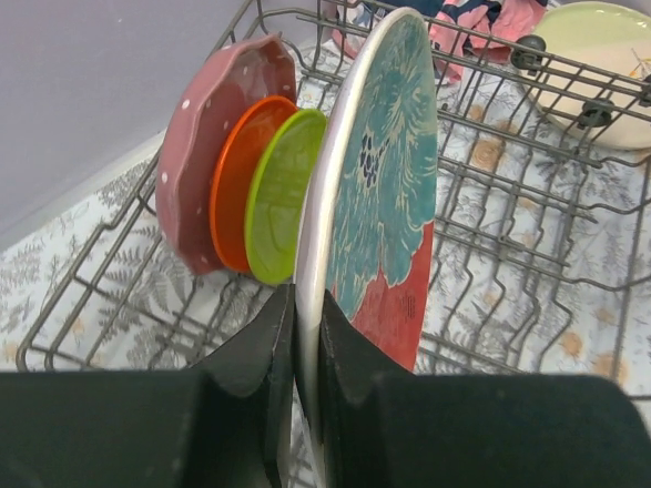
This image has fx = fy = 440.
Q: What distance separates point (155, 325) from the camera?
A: approx. 15.6 in
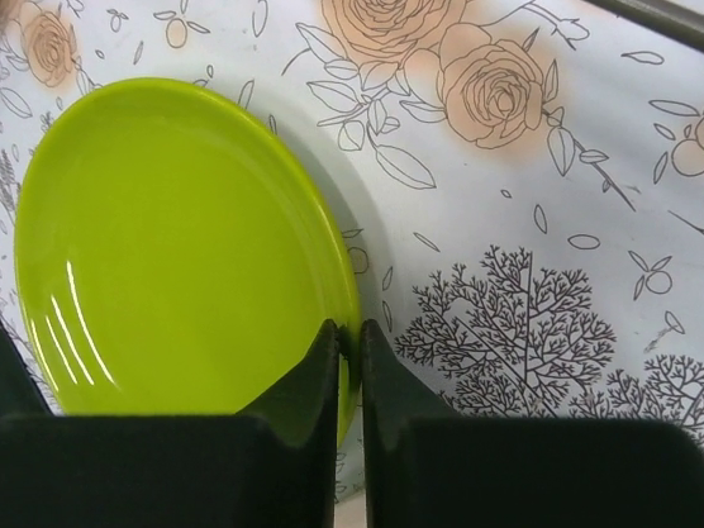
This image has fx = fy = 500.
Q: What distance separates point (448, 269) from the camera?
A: approx. 5.6 in
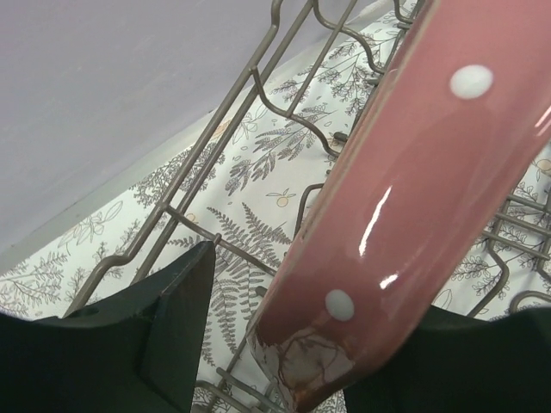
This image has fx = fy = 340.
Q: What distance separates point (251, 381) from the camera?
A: approx. 8.5 in
